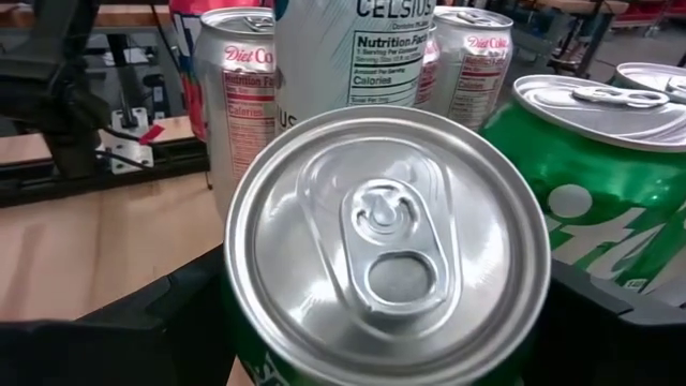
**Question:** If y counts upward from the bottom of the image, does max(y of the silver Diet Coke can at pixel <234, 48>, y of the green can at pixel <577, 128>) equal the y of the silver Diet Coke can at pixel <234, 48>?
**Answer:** Yes

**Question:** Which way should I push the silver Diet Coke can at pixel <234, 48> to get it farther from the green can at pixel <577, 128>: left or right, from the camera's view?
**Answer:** Left

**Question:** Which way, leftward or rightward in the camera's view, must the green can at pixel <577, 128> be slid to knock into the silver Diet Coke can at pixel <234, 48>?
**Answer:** Leftward

